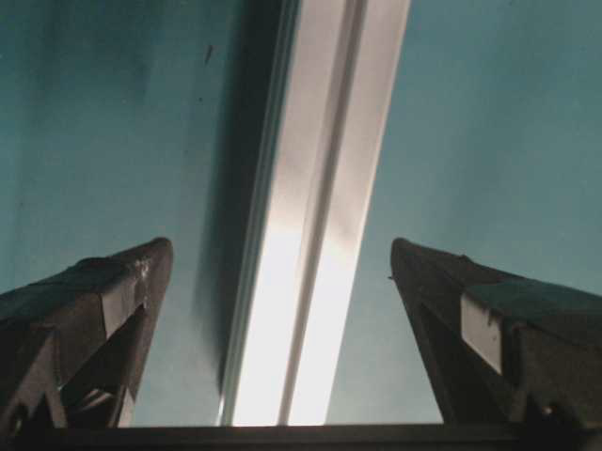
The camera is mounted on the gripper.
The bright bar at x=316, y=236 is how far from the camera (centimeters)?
approximately 17.9cm

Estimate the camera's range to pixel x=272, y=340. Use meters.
approximately 0.186m

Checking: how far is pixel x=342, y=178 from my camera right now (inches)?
approximately 6.8in

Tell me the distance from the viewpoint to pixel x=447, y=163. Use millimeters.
approximately 237mm

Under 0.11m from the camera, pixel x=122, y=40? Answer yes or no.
no

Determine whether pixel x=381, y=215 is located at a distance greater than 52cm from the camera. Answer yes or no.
no

